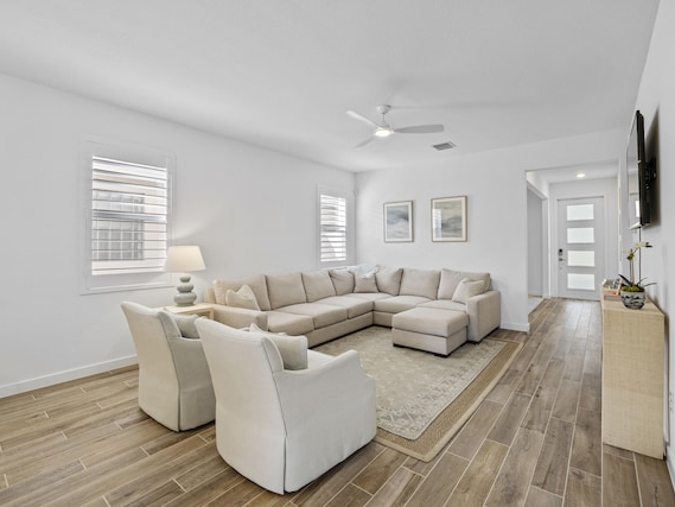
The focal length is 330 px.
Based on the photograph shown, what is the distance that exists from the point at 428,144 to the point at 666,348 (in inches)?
143

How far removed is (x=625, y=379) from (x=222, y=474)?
8.55 feet

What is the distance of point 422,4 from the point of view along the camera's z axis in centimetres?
204

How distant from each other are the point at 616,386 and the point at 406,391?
59.7 inches

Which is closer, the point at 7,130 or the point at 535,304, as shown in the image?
the point at 7,130

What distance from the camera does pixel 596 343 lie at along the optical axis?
432 cm

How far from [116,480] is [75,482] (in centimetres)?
23

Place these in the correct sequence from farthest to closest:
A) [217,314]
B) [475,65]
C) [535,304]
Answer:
[535,304], [217,314], [475,65]

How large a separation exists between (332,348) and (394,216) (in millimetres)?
3050

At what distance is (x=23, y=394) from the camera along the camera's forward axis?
2.97m

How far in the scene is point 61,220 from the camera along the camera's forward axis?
320 cm

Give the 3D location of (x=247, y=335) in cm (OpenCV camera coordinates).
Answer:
(-46, 42, 171)

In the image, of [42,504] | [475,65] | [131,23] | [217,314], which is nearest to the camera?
[42,504]

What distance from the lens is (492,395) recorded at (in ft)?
9.60

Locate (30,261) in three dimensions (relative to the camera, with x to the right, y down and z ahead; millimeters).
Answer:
(-2817, 76, 3043)

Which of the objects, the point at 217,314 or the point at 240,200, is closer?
the point at 217,314

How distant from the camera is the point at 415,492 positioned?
1.79m

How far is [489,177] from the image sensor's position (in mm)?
5237

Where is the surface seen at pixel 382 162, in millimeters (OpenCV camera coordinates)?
(816, -1648, 5975)

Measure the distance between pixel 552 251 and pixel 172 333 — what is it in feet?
27.2

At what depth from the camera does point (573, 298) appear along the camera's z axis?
7.56 meters

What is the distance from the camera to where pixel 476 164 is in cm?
535

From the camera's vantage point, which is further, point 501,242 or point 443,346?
point 501,242
